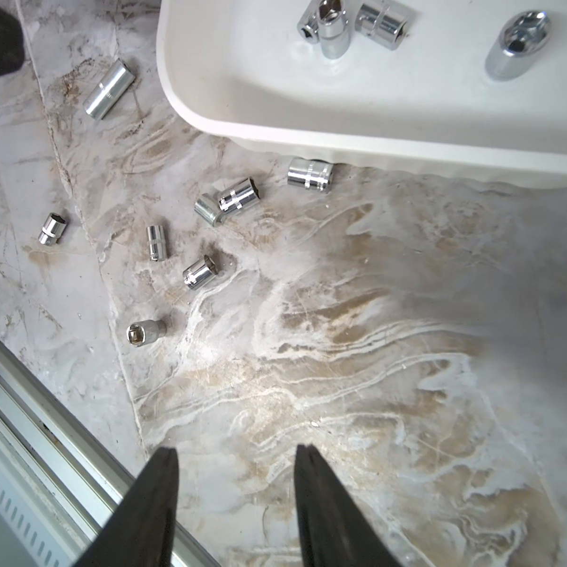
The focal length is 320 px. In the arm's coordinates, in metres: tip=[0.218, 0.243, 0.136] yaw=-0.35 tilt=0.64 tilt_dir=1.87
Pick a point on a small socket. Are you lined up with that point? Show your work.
Small socket: pixel (53, 227)
Spot straight below the gripper: (316, 372)
Error right in the image ≈ -0.225 m
Error up in the image ≈ 0.100 m
Image right, in the arm's axes = (cos(yaw), sin(yaw)) = (cos(-0.35), sin(-0.35)) = (0.939, -0.343)
Image up, in the arm's axes = (-sin(yaw), cos(yaw)) = (0.343, 0.939)
Move = error right × image right + error up × image up = -0.225 × (0.939, -0.343) + 0.100 × (0.343, 0.939) = (-0.177, 0.171) m
Goal = tip + move = (0.218, 0.243) + (-0.177, 0.171) = (0.041, 0.414) m
Distance to move = √((-0.177)² + 0.171²) = 0.246 m
Lined up (within 0.02 m)? 0.246 ≥ 0.02, so no
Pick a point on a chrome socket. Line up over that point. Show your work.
Chrome socket: pixel (116, 81)
Spot straight below the gripper: (316, 372)
Error right in the image ≈ -0.151 m
Error up in the image ≈ 0.203 m
Image right, in the arm's axes = (cos(yaw), sin(yaw)) = (cos(-0.35), sin(-0.35)) = (0.939, -0.343)
Image up, in the arm's axes = (-sin(yaw), cos(yaw)) = (0.343, 0.939)
Move = error right × image right + error up × image up = -0.151 × (0.939, -0.343) + 0.203 × (0.343, 0.939) = (-0.072, 0.242) m
Goal = tip + move = (0.218, 0.243) + (-0.072, 0.242) = (0.146, 0.485) m
Distance to move = √((-0.072)² + 0.242²) = 0.252 m
Lined up before moving (within 0.02 m)? 0.252 ≥ 0.02, so no
